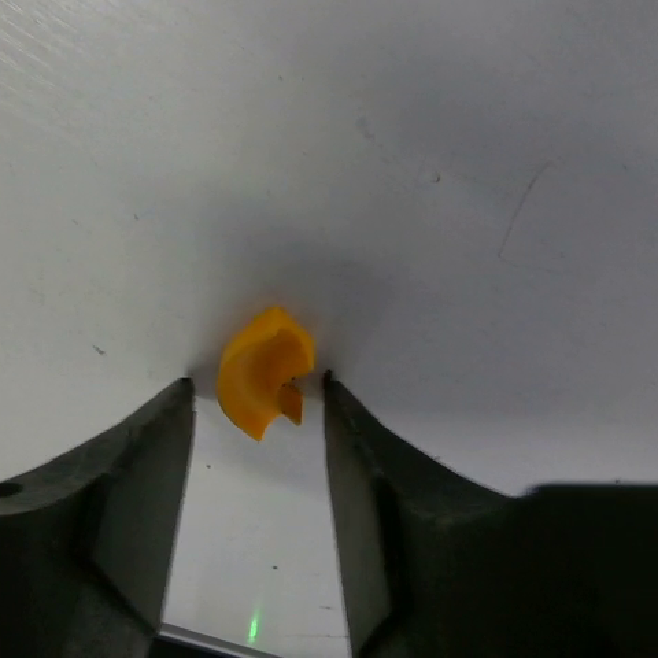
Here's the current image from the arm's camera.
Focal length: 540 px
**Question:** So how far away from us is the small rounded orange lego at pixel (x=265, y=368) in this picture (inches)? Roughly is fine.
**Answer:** 5

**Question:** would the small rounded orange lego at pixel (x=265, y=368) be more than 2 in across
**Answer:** No

